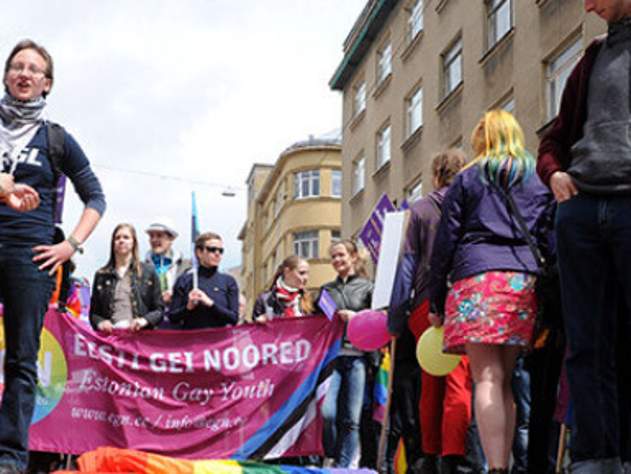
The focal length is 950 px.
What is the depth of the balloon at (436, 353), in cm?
514.5
